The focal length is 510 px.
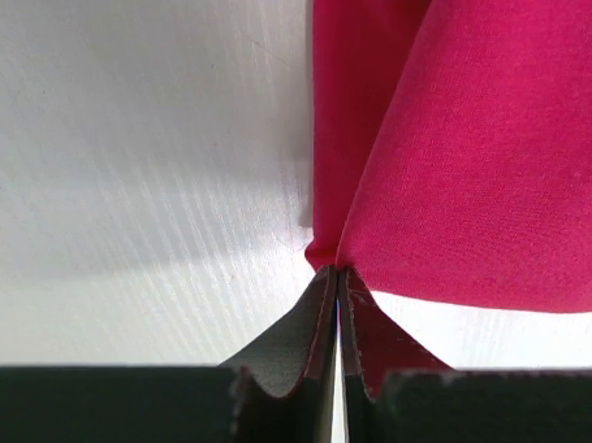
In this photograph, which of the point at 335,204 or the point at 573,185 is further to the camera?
the point at 335,204

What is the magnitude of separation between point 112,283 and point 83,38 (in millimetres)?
86

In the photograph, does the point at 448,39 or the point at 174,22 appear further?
the point at 174,22

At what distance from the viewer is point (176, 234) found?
17.2 centimetres

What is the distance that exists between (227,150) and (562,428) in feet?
0.44

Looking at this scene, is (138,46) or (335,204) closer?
(138,46)

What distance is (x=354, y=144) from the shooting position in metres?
0.14

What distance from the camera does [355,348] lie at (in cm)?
8.6

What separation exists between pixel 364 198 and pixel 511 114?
4.1 centimetres

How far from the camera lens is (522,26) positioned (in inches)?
4.07

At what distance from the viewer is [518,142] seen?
4.67 inches

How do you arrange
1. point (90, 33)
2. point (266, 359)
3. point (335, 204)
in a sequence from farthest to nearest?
point (335, 204) → point (90, 33) → point (266, 359)

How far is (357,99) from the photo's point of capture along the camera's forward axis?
5.35 inches

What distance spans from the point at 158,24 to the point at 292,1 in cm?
3.4

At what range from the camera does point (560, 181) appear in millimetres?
124

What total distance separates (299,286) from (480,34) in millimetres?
117

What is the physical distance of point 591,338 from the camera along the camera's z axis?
0.808 feet

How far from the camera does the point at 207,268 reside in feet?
0.60

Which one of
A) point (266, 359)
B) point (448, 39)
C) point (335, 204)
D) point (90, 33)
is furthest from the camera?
point (335, 204)

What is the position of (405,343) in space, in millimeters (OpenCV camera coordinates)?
(19, 21, 88)

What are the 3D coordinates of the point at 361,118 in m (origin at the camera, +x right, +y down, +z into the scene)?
(0.018, -0.028, 0.138)

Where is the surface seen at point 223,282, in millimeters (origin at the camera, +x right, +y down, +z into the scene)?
(-26, 22, 189)

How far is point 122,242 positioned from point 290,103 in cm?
7.3
